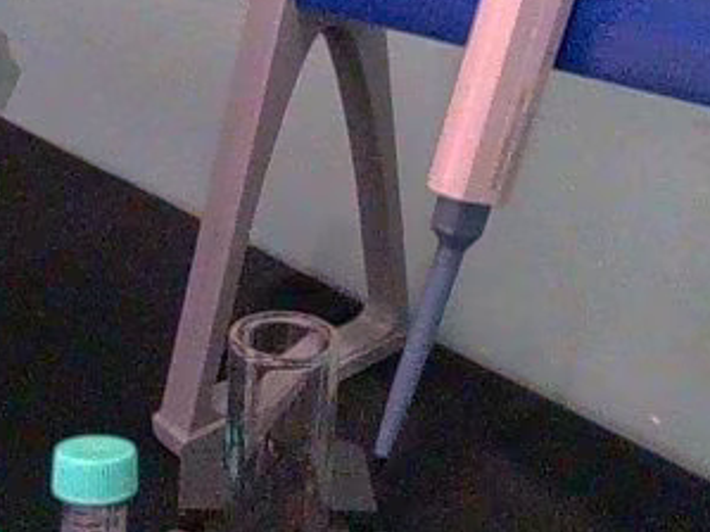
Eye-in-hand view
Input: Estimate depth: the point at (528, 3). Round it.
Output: 11 inches
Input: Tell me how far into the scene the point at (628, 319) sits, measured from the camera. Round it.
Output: 18 inches
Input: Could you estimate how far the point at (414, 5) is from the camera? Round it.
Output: 13 inches
